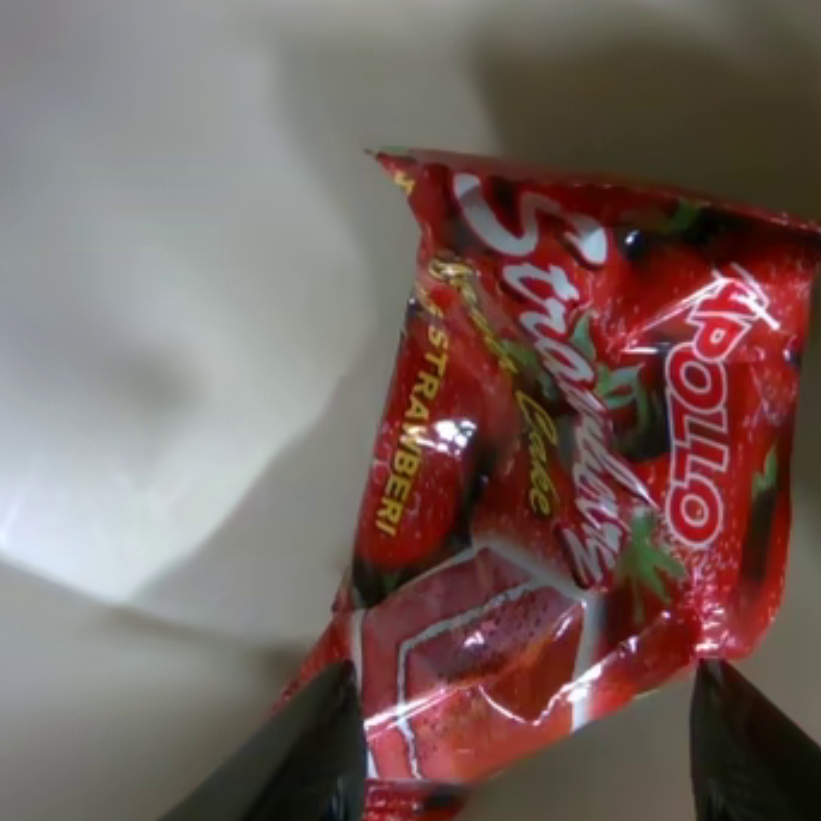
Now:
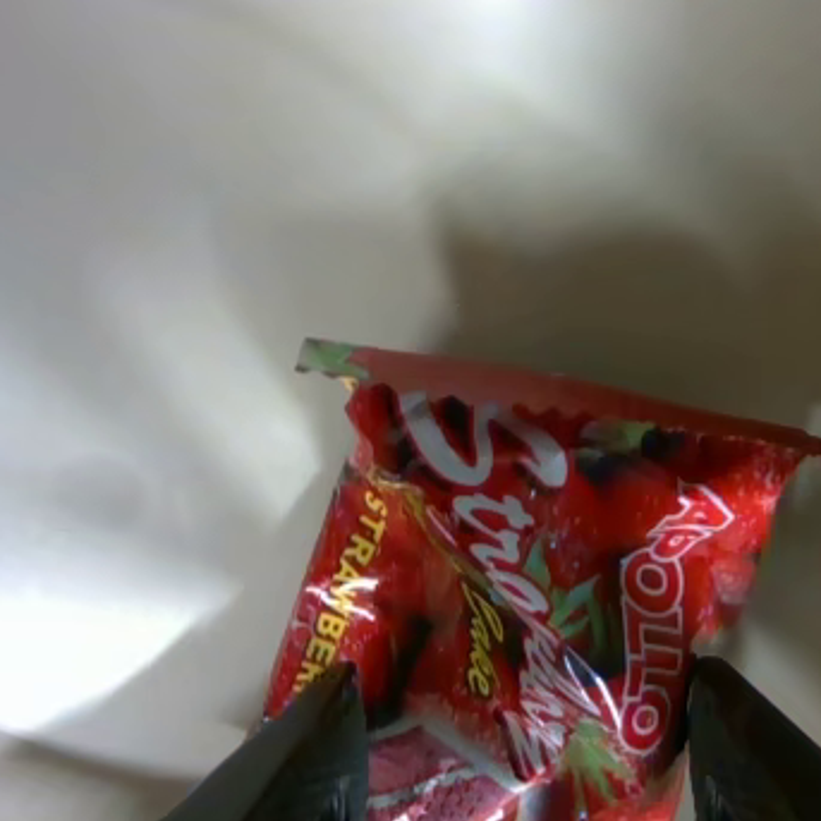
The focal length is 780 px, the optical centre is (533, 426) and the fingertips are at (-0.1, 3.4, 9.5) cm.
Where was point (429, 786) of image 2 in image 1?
[498, 601]
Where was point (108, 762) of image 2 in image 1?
[201, 627]
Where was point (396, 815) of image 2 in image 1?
[469, 632]
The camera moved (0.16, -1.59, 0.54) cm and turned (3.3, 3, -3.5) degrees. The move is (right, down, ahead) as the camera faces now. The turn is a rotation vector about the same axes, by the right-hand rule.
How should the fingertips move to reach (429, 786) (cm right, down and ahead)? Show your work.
Match in image 1: (498, 601)
Lens distortion: small
With the camera's turn undone = (498, 601) rotated by (-3.3, -3, 3.5) degrees = (444, 646)
Parallax in y = 646 - 786 = -140 px
Pixels from centre = 646 - 426 = 220 px
Depth = (focal length * move down - pixels from centre * move ahead) / parallax = (780 * (-1.59) - 220 * 0.54) / (-140) = (-1240.2 - 118.8) / (-140) = -1359 / (-140) = 9.7 cm
Right of the camera = (x - centre x) * depth / focal length = (429 - 533) * 9.7 / 780 = -1.3 cm
Down from the camera = (y - centre y) * depth / focal length = (786 - 426) * 9.7 / 780 = 4.5 cm
From the fingertips = (right, down, depth) - fingertips = (-1.3, 4.5, 9.7) - (-0.1, 3.4, 9.5) = (-1.2, 1.1, 0.2) cm
Would the fingertips close on that exact spot? maybe
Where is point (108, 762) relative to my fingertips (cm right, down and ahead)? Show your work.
Match in image 1: (201, 627)
Lens distortion: small
With the camera's turn undone = (201, 627) rotated by (-3.3, -3, 3.5) degrees = (132, 658)
Parallax in y = 658 - 762 = -104 px
Pixels from centre = 658 - 426 = 232 px
Depth = (focal length * move down - pixels from centre * move ahead) / parallax = (780 * (-1.59) - 232 * 0.54) / (-104) = (-1240.2 - 125.28) / (-104) = -1365.48 / (-104) = 13.1 cm
Right of the camera = (x - centre x) * depth / focal length = (108 - 533) * 13.1 / 780 = -7.1 cm
Down from the camera = (y - centre y) * depth / focal length = (762 - 426) * 13.1 / 780 = 5.6 cm
From the fingertips = (right, down, depth) - fingertips = (-7.1, 5.6, 13.1) - (-0.1, 3.4, 9.5) = (-7.0, 2.2, 3.6) cm
Would the fingertips close on that exact spot? no
